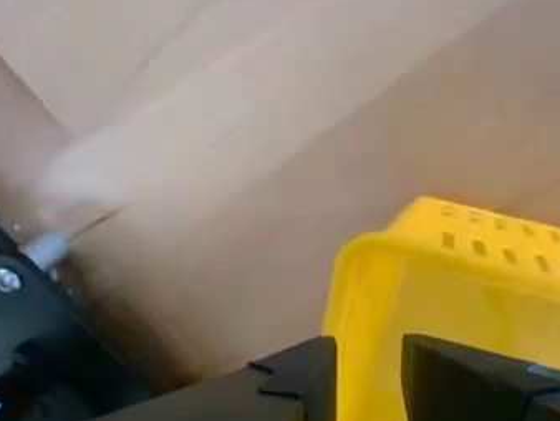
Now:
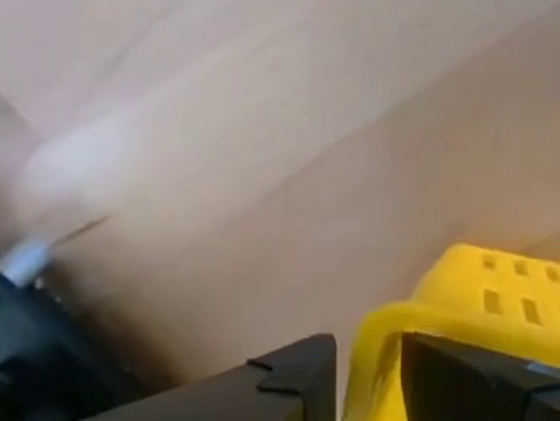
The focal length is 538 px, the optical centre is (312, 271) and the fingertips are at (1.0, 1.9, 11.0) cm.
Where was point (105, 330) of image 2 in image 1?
[112, 319]
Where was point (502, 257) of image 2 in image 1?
[458, 208]
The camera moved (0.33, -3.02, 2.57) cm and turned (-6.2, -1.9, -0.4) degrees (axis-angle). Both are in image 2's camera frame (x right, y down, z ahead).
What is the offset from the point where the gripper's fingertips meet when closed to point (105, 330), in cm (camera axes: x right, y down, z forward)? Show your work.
Match in image 1: (112, 319)
Lens distortion: small
Without the rotation = (112, 319) rotated by (6.2, 1.9, 0.4) degrees = (133, 259)
Parallax in y = 259 - 330 = -71 px
Pixels from centre = 259 - 271 = -12 px
Depth = (focal length · move down - pixels from centre · move ahead) / parallax = (538 · (-3.02) - (-12) · 2.57) / (-71) = (-1624.76 - (-30.84)) / (-71) = -1593.92 / (-71) = 22.4 cm
Right of the camera = (x - centre x) · depth / focal length = (105 - 312) · 22.4 / 538 = -8.6 cm
Down from the camera = (y - centre y) · depth / focal length = (330 - 271) · 22.4 / 538 = 2.5 cm
From the fingertips = (right, down, depth) - fingertips = (-8.6, 2.5, 22.4) - (1.0, 1.9, 11.0) = (-9.6, 0.6, 11.4) cm
Between the fingers? no
